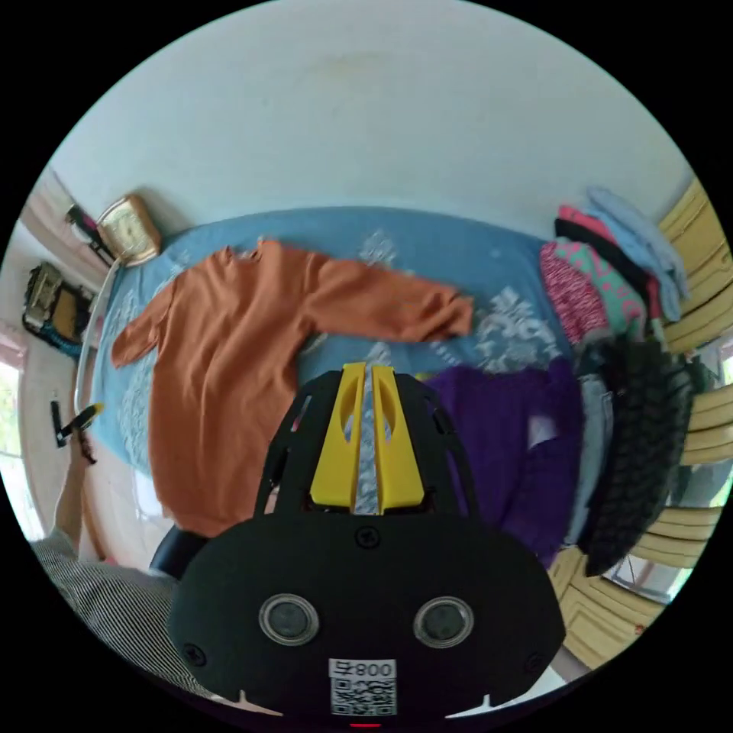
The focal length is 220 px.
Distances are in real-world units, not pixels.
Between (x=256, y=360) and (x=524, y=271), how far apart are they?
684mm

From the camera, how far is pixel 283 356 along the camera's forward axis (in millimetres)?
399

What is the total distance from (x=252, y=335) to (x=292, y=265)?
0.613 ft

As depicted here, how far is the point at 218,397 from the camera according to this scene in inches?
15.05

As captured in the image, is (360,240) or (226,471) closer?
(226,471)

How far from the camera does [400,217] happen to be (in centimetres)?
50.0

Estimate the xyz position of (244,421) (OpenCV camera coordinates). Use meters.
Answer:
(-0.247, 0.094, 0.380)

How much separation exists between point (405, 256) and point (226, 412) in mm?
533

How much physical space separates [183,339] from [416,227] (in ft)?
2.252

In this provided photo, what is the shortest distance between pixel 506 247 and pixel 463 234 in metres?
0.132

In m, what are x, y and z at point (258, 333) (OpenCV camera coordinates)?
(-0.227, -0.083, 0.404)

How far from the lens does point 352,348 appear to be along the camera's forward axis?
1.380 feet

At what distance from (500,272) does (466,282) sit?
0.365ft

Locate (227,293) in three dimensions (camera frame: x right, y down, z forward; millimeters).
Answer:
(-352, -200, 448)

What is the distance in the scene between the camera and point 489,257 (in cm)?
45.4

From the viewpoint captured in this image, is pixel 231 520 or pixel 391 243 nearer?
pixel 231 520

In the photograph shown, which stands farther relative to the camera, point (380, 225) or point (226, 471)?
point (380, 225)

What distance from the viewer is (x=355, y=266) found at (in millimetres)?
409

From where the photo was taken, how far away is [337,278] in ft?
1.362

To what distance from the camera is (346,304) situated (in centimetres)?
40.6

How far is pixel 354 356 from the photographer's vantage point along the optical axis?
0.418 meters
